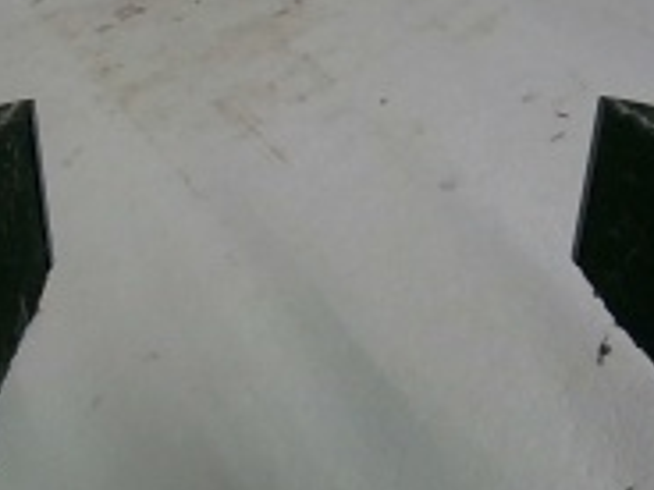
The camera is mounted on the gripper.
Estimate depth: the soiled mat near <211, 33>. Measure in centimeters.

approximately 21.9 cm

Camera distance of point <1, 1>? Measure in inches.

approximately 9.0 in

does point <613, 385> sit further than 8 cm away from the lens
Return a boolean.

true

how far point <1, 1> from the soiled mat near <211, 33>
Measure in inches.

approximately 2.7 in

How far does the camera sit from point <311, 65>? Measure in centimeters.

approximately 21.3 cm

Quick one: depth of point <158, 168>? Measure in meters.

approximately 0.189 m

